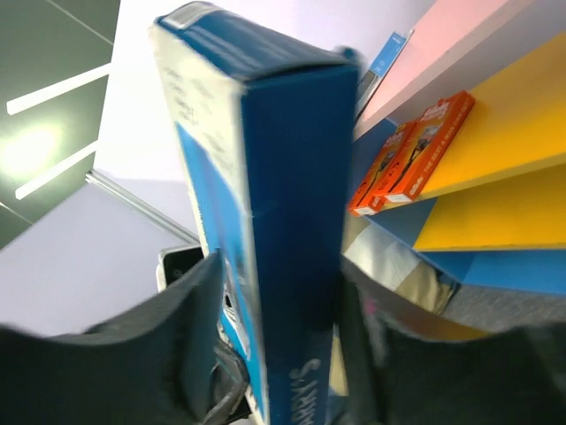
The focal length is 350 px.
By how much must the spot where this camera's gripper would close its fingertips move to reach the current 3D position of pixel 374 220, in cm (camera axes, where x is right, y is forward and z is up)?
(18.5, 53.2, 0.8)

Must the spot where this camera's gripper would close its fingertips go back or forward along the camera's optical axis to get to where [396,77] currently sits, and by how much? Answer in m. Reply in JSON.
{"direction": "forward", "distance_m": 0.230}

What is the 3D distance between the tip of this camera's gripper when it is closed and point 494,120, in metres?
0.386

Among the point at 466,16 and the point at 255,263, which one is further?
the point at 466,16

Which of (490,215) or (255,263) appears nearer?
(255,263)

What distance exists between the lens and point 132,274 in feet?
3.288

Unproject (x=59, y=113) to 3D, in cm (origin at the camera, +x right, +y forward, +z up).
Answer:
(-166.0, 256.1, 74.4)

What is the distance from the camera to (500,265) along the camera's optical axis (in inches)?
25.03

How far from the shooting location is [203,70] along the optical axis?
8.7 cm

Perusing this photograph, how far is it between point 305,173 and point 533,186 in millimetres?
529

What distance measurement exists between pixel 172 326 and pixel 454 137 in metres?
0.497

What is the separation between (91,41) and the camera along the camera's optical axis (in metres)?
2.297

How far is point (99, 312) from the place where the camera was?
0.915 metres

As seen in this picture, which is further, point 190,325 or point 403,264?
point 403,264

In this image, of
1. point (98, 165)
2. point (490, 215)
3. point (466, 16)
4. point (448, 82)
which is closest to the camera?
point (466, 16)

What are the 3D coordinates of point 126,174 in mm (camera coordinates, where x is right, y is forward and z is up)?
(-480, 1064, 119)

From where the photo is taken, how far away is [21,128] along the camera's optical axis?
2.427 metres

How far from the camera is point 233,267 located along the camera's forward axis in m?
0.133

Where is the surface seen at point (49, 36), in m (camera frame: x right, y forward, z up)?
(-1.534, 2.266, 1.168)

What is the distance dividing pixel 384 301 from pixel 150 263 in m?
1.051

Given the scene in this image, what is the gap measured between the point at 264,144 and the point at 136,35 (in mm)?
848

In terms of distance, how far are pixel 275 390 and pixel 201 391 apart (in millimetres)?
46

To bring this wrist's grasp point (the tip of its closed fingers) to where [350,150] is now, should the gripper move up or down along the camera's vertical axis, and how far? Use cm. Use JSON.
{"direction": "up", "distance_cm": 3.6}

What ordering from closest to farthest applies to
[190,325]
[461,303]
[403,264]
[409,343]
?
[409,343], [190,325], [461,303], [403,264]

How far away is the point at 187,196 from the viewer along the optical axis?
3.434ft

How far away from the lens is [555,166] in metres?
0.465

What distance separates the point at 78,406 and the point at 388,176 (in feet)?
1.809
